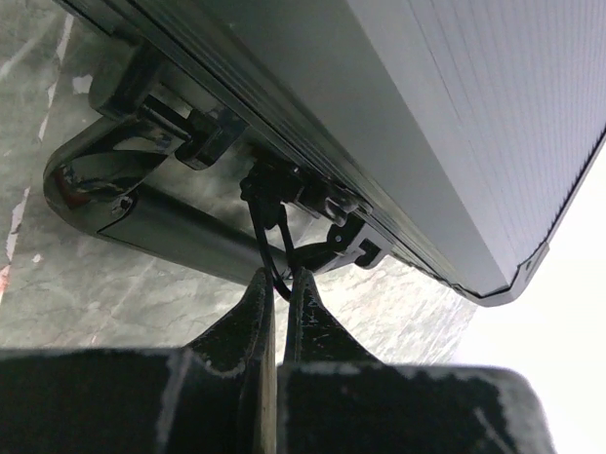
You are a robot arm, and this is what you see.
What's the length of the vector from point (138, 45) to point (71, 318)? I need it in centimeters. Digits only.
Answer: 11.2
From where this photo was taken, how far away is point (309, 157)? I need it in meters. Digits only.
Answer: 0.125
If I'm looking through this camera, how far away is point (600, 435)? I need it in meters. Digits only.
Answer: 0.514
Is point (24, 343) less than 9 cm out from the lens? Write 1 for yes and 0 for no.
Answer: 0
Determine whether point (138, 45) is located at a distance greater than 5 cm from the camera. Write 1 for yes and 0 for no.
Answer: 1
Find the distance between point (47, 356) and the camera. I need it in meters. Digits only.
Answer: 0.034
